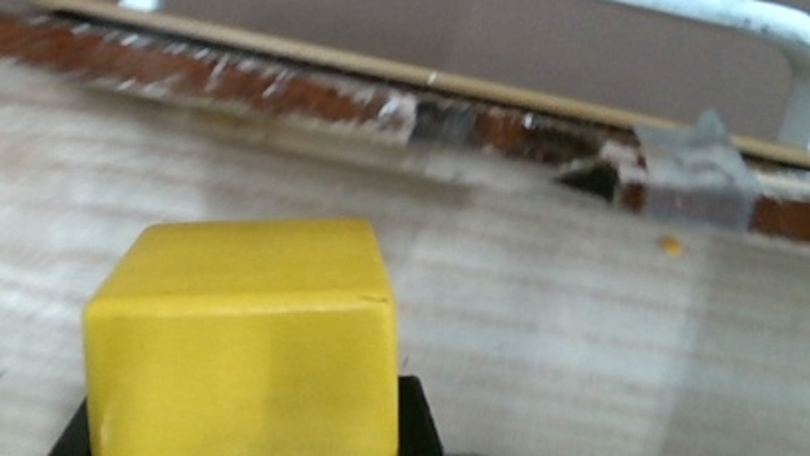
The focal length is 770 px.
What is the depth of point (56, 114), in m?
0.20
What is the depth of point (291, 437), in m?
0.12
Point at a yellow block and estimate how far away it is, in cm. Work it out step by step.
Position in the image: (243, 337)
Endpoints: (90, 403), (394, 395)
Apparent size = √((394 - 90)² + (403 - 395)²) = 304 px
Physical size ≈ 4.9 cm
Depth = focal length · physical size / apparent size = 770 · 4.9 / 304 = 12.4 cm
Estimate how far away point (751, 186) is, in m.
0.14
